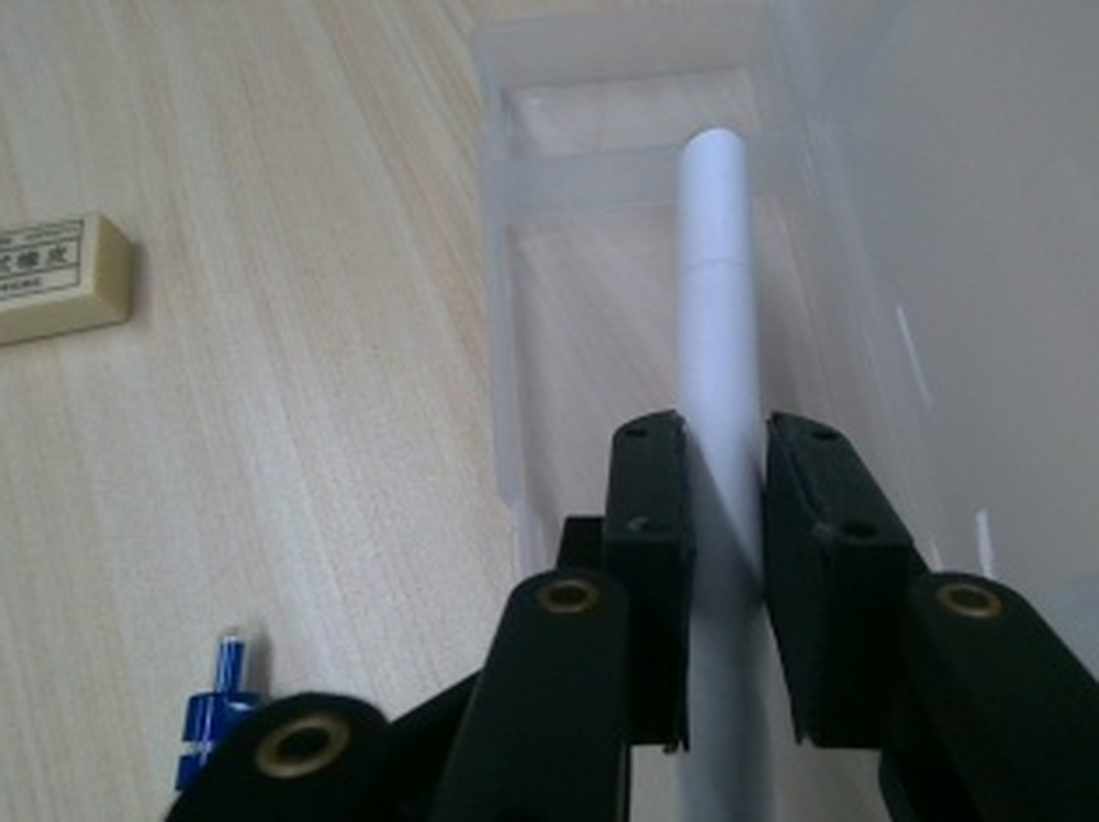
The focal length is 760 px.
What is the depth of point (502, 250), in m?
0.18
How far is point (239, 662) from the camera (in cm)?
13.7
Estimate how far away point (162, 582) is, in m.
0.15
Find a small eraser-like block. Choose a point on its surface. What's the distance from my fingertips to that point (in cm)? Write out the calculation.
Where the fingertips would meet: at (706, 464), depth: about 11.2 cm
Small eraser-like block: at (36, 285), depth: about 16.0 cm
Ahead = object depth - fingertip depth = 16.0 - 11.2 = 4.8 cm
Right of the fingertips: about -13.8 cm
Down from the fingertips: about -3.5 cm
Total distance = sqrt(ahead^2 + right^2 + down^2) = sqrt(4.8^2 + (-13.8)^2 + (-3.5)^2) = 15.0 cm
